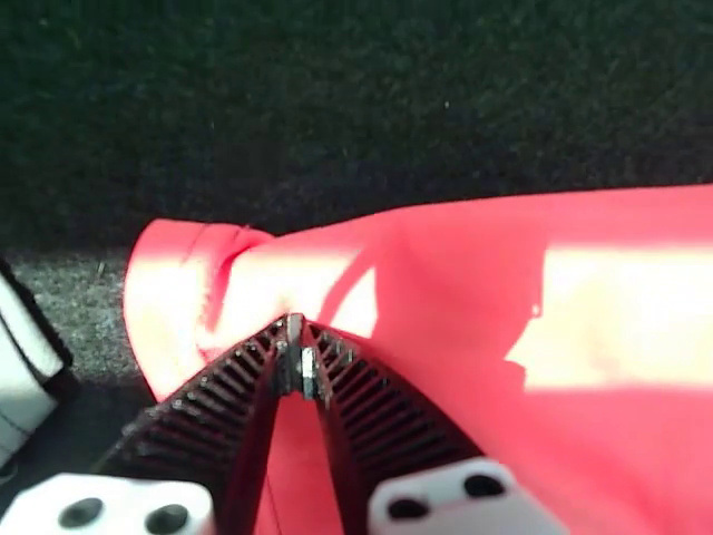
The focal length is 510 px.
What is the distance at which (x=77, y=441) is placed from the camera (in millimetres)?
144

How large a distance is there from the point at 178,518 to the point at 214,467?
12mm

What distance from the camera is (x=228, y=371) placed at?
0.108 m

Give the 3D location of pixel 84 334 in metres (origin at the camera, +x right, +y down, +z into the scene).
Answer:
(-0.067, 0.019, 0.131)

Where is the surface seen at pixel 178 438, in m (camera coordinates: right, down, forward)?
(-0.029, 0.031, 0.089)

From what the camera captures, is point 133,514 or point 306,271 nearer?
point 133,514

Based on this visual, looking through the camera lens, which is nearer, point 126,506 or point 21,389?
point 126,506

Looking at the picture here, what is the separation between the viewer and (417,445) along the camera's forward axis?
0.292 ft

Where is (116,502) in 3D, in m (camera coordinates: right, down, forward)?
(-0.032, 0.034, 0.072)

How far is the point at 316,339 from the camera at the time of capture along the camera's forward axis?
12.5 centimetres

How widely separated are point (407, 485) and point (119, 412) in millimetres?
97

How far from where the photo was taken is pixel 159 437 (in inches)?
3.49

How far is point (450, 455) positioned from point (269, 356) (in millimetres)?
46

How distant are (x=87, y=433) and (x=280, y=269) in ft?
0.246

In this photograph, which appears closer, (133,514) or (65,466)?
(133,514)

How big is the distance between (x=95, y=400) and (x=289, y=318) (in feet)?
0.198

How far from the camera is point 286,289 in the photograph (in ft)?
0.422

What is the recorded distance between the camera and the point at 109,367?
136 mm

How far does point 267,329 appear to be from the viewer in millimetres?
124

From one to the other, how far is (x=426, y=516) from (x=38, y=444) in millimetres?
122

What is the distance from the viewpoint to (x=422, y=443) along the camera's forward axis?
0.090 meters
